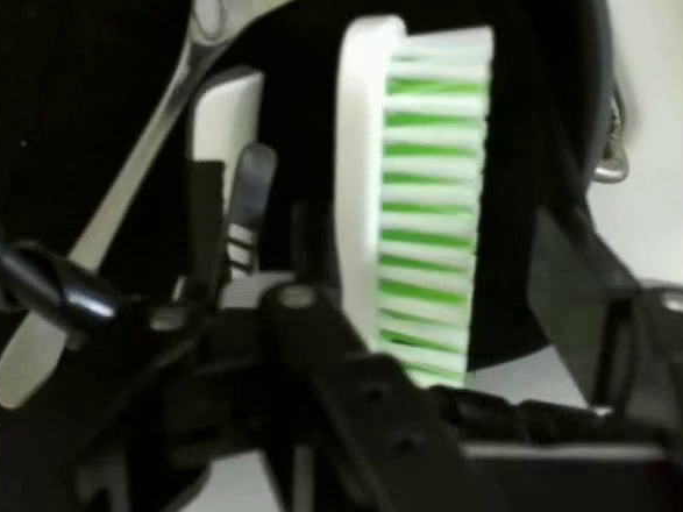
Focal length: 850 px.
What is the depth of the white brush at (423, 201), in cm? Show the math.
Real size ≈ 2.7 cm
Opposite edges: (336, 194), (477, 206)
Apparent size = sqrt((477 - 336)^2 + (206 - 194)^2) = 142 px
Distance = focal length * real size / apparent size = 850 * 2.7 / 142 = 16.2 cm
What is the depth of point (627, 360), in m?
0.123
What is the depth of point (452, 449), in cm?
8.7
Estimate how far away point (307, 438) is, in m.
0.102
